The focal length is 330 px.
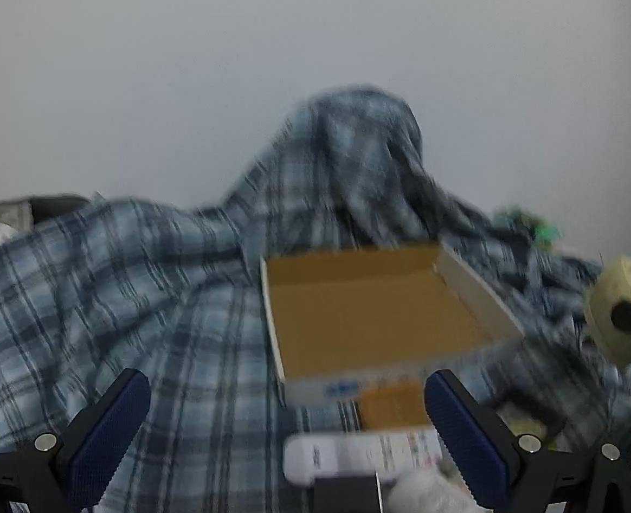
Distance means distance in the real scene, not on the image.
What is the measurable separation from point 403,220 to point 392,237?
2.7cm

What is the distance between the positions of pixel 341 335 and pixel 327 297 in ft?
0.208

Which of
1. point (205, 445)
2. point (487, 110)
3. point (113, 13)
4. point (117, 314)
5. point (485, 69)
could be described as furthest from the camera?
point (487, 110)

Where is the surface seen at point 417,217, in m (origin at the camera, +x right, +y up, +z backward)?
(0.142, 0.054, -0.445)

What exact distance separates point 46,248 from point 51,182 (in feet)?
0.730

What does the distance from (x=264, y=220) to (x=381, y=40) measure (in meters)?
0.348

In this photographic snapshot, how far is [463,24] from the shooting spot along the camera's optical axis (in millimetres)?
436

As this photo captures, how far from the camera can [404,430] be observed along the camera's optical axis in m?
0.217

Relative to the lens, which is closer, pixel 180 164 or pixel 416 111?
pixel 180 164

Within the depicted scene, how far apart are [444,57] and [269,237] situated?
431 mm

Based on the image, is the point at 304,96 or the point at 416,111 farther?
the point at 416,111

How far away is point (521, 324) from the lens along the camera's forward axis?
0.324 meters

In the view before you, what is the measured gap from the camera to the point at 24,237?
0.866ft

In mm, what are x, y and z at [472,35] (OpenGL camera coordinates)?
(287, 393, -447)

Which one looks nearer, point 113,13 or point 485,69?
point 113,13

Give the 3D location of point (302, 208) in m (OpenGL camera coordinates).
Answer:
(-0.014, 0.054, -0.372)

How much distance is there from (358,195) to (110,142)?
0.375m

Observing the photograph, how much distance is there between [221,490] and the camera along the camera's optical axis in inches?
7.17

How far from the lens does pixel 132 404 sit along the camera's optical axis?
8.3 cm

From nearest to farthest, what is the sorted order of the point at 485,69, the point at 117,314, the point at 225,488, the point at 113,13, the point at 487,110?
the point at 225,488, the point at 117,314, the point at 113,13, the point at 485,69, the point at 487,110

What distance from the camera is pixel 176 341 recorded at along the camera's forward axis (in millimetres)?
283

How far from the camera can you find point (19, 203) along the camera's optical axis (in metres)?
0.356

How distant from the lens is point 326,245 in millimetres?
406
